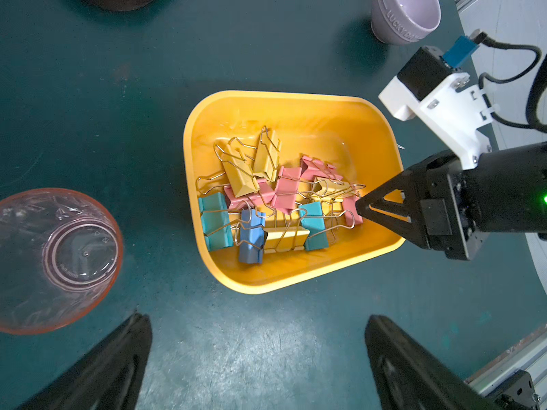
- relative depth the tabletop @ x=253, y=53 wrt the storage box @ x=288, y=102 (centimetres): 6.2
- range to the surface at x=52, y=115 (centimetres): 19.0
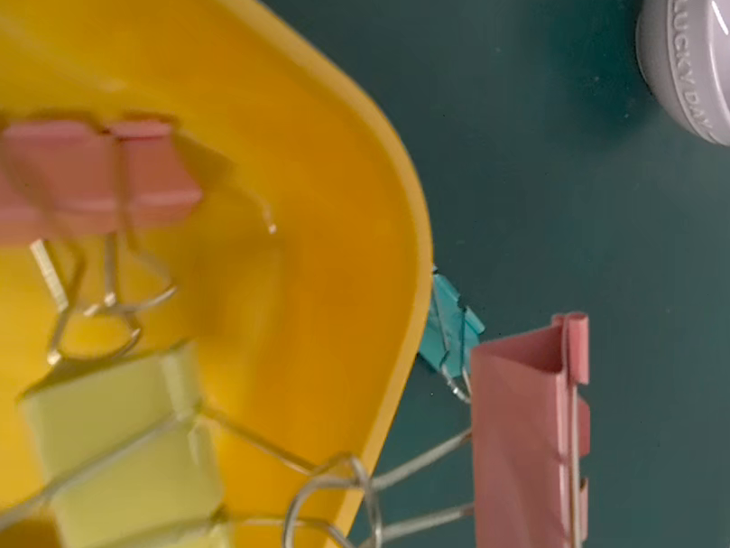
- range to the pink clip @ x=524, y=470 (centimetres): 9.3
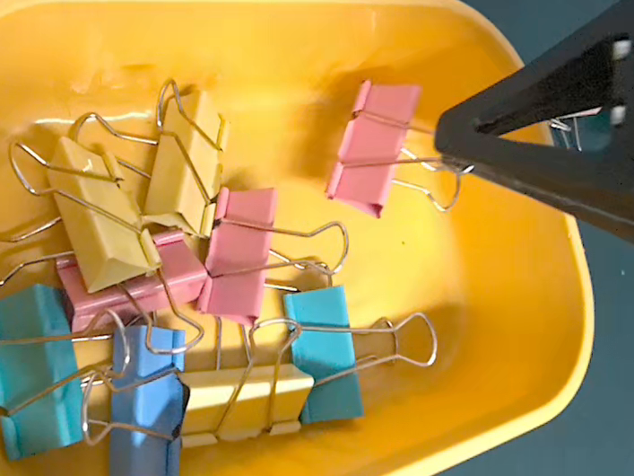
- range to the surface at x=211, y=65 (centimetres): 23.4
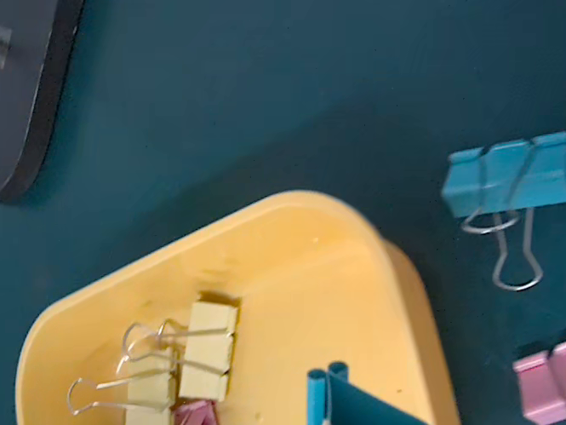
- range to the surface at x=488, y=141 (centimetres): 26.6
